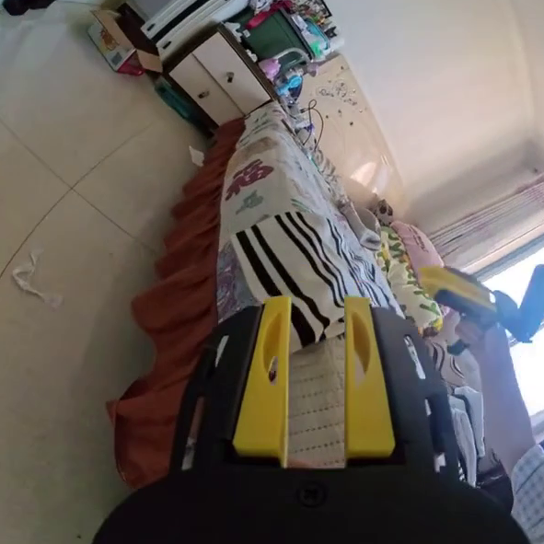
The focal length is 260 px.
Query: Estimate, in the real 3D scene, the distance from pixel (457, 124) to the bed at (259, 186).
Result: 101.4 inches
Query: Find the distance between pixel (246, 271) and the camera.
Result: 13.3 inches
Query: Please tell me the depth of pixel (209, 128) as seen from the camera.
Result: 56.8 inches
Query: When you look at this picture and think about how far things are from the camera, which would you say is nearer, pixel (94, 337) or pixel (201, 307)?
Result: pixel (201, 307)
Query: Identify whichever of the bed at (259, 186) and pixel (341, 150) lies farther from the camera.
Result: pixel (341, 150)
Query: Guess how far pixel (457, 124) is from the lens.
Result: 73.0 inches
Query: Tell me the distance from the viewpoint to pixel (371, 178).
Result: 88.7 inches
